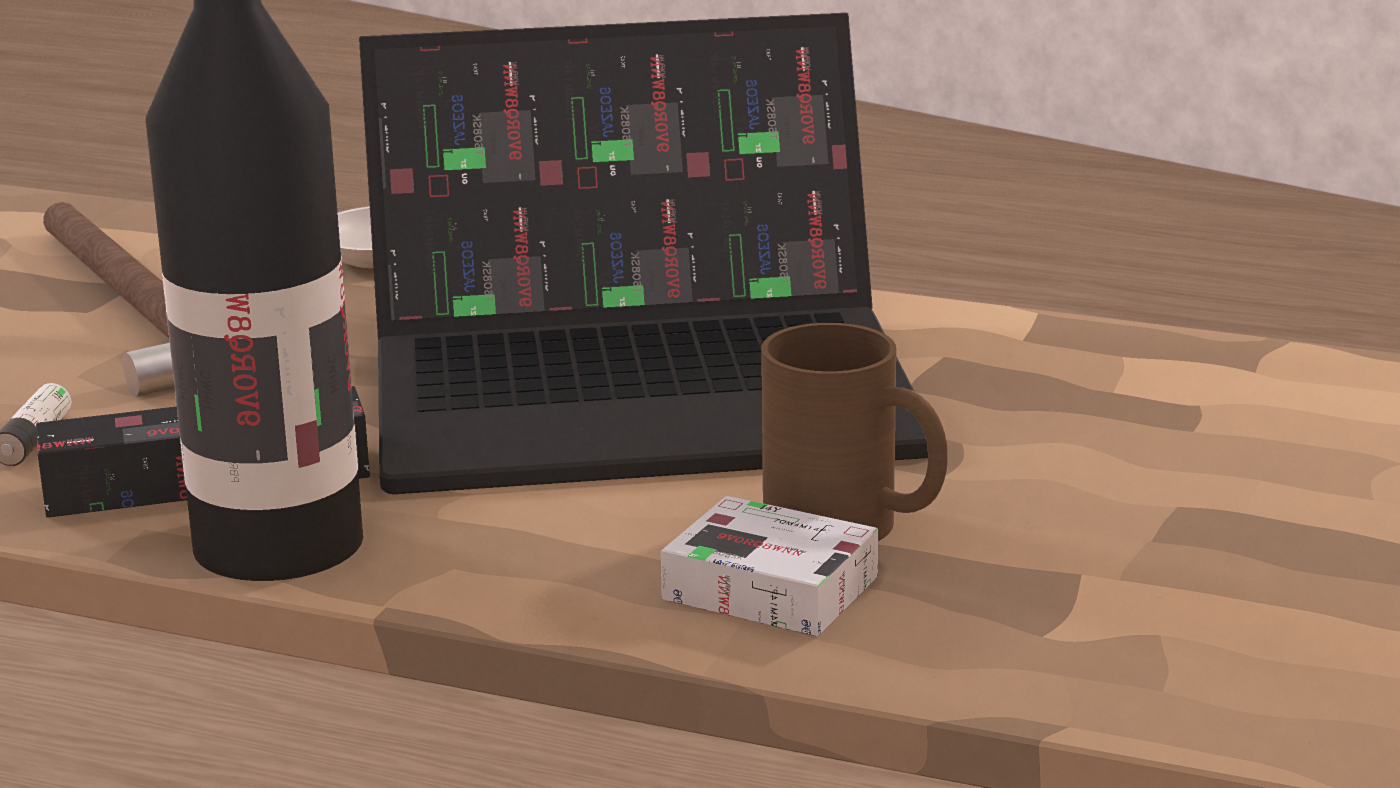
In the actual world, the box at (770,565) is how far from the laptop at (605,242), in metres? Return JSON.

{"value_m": 0.40}

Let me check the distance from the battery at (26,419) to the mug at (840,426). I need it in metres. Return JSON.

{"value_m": 0.47}

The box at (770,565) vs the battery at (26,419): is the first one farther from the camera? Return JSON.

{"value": false}

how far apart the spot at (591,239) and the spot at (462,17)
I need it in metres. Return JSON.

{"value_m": 3.81}

